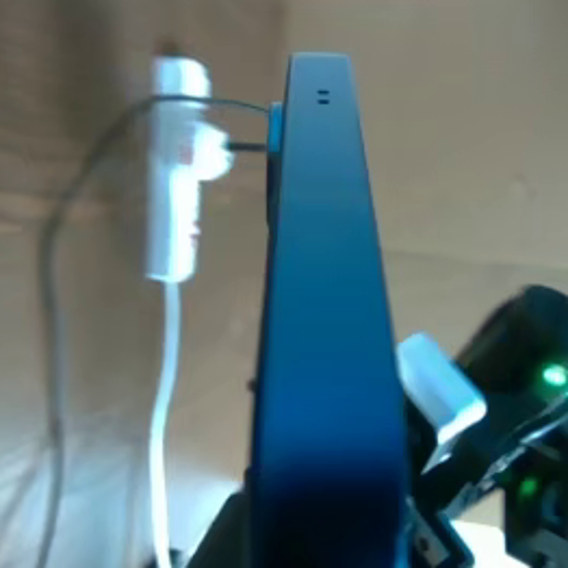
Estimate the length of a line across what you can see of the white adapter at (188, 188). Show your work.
Real size ≈ 20.5 cm
Opposite edges: (187, 278), (191, 59)
Size in the image = √((191 − 187)² + (278 − 59)²) = 219 px
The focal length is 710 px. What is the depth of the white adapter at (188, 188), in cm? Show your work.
Depth = focal length × real size / size in the image = 710 × 20.5 / 219 = 66.5 cm
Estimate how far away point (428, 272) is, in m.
1.024
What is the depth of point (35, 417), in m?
0.505
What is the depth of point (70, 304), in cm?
53.4
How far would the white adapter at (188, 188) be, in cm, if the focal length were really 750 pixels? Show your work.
Depth = focal length × real size / size in the image = 750 × 20.5 / 219 = 70.2 cm
